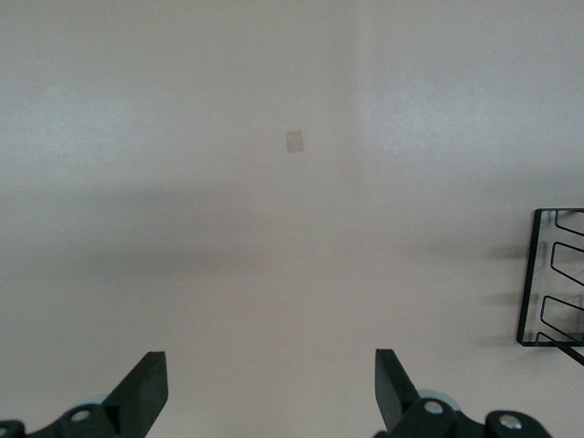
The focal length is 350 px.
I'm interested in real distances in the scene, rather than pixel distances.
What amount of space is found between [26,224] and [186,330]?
29.1 centimetres

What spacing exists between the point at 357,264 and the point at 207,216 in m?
0.24

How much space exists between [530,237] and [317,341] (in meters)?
0.37

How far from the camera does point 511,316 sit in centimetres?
57.0

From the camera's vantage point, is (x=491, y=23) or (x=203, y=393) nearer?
(x=491, y=23)

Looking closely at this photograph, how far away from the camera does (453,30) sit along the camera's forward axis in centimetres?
48.4

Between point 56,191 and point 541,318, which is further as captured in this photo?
point 541,318

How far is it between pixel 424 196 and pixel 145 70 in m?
0.44

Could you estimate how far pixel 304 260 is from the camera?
1.796 feet

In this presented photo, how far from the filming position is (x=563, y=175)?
525 mm

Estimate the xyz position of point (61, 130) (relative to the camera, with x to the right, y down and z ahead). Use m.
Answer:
(-0.336, -0.134, 0.504)

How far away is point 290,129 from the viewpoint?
50.8 centimetres

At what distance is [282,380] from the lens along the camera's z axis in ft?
1.93

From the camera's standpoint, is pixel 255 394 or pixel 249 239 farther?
pixel 255 394

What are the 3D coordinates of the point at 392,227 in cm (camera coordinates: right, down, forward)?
(14.9, 0.7, 53.9)

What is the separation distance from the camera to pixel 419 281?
21.91 inches

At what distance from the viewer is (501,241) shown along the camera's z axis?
545 mm
